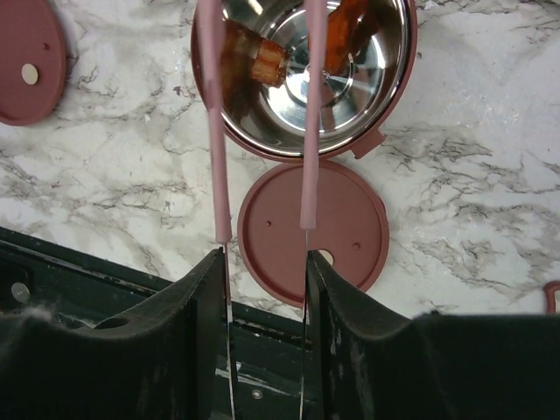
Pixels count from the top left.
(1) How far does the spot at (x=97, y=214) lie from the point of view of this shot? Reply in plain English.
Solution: In camera coordinates, the spot at (x=97, y=214) has a depth of 15.8 inches.
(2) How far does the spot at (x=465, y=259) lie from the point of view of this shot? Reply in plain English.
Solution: In camera coordinates, the spot at (x=465, y=259) has a depth of 12.2 inches.
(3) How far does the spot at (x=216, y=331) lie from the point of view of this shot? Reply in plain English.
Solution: In camera coordinates, the spot at (x=216, y=331) has a depth of 4.4 inches.
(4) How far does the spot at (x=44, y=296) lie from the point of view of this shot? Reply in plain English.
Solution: In camera coordinates, the spot at (x=44, y=296) has a depth of 17.8 inches.
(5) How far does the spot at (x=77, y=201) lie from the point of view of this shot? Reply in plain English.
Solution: In camera coordinates, the spot at (x=77, y=201) has a depth of 15.9 inches.
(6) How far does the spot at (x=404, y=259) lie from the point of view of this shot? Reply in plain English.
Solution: In camera coordinates, the spot at (x=404, y=259) has a depth of 12.7 inches.
